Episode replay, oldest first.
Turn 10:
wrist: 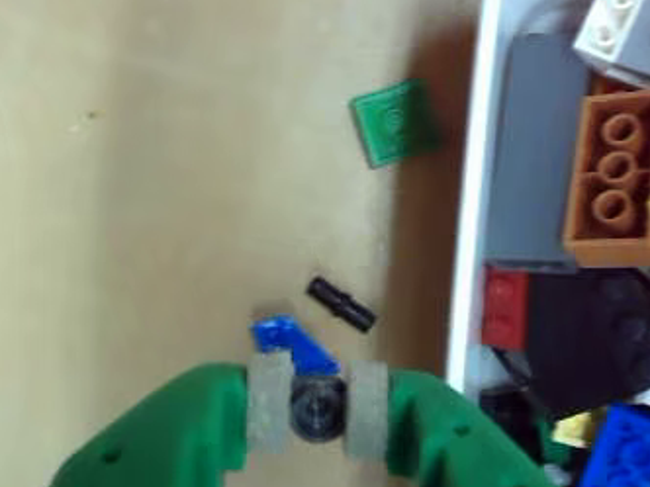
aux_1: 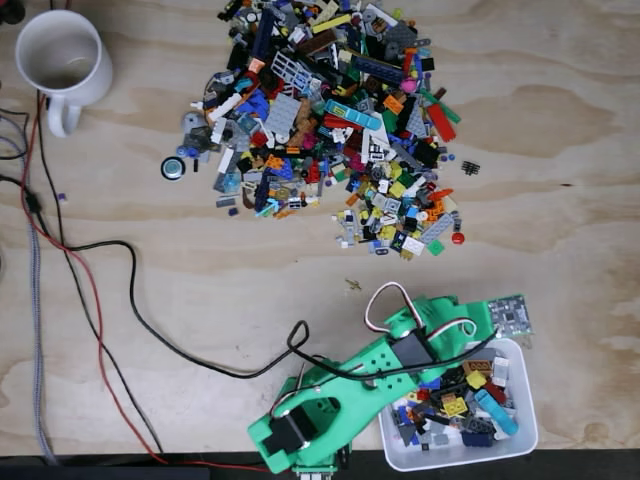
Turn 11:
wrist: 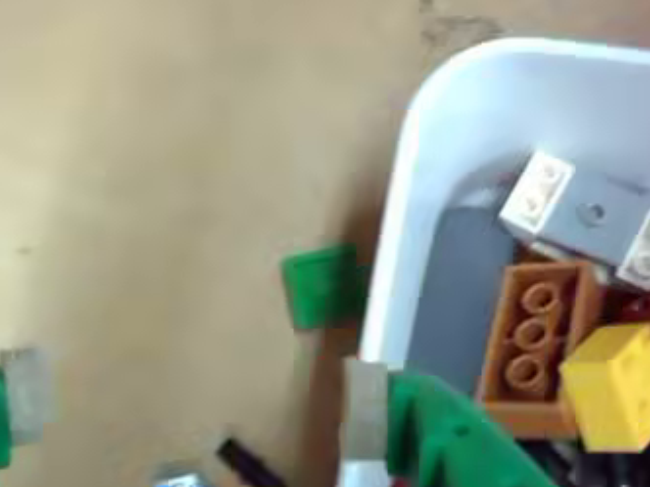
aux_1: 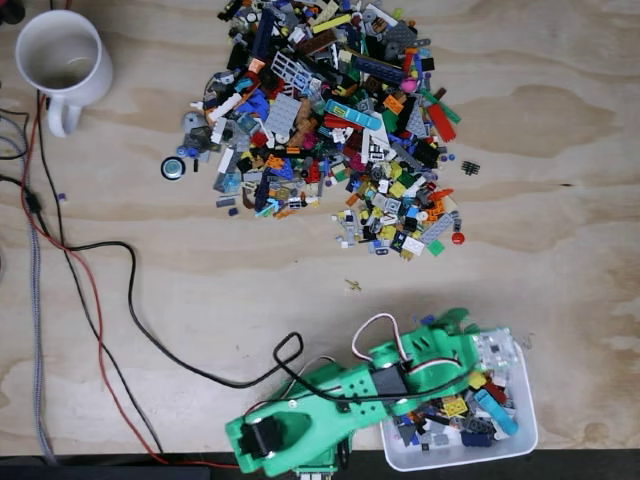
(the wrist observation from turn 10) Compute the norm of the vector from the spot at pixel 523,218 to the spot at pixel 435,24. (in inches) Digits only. 2
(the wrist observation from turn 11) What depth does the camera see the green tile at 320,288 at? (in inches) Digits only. 10
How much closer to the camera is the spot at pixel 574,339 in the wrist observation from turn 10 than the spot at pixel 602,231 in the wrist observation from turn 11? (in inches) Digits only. 3
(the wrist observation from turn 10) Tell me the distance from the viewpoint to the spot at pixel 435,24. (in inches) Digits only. 7
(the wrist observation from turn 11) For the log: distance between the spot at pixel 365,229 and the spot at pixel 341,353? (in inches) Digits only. 2
